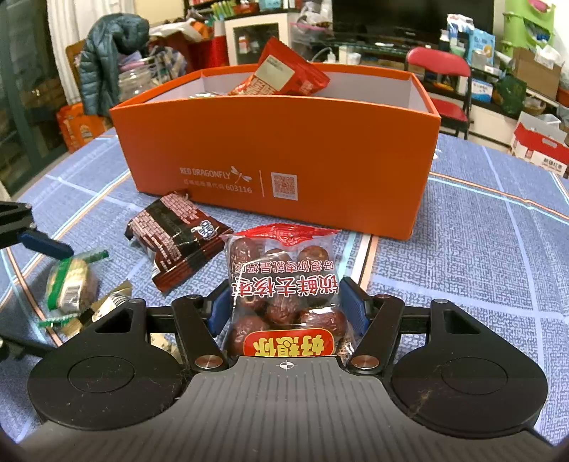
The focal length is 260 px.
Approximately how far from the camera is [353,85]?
274 millimetres

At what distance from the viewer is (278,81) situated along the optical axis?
26.1 cm

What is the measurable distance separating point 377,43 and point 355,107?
4.794 ft

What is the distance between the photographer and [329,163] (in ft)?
0.561

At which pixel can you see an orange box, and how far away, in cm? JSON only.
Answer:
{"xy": [281, 156], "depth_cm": 17.9}

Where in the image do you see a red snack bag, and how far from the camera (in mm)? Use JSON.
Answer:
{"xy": [285, 76], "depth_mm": 257}

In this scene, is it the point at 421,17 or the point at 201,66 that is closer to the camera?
the point at 421,17

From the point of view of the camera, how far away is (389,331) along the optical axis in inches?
2.71

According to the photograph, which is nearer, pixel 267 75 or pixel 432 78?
pixel 267 75

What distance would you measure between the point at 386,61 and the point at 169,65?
48.37 inches

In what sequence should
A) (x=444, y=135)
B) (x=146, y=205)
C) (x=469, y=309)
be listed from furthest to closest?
(x=444, y=135) > (x=146, y=205) > (x=469, y=309)

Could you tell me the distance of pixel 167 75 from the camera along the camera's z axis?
4.008 feet

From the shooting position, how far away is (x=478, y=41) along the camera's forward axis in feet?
2.797

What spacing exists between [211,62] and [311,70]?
65.41 inches

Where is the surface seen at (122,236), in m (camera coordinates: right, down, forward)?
(-0.161, 0.012, 0.217)

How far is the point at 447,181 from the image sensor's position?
0.848 feet

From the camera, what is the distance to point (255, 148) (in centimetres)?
18.1

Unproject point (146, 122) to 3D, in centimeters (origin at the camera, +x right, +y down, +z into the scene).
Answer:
(-12.5, -8.8, 19.5)

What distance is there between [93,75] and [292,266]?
5.161 feet
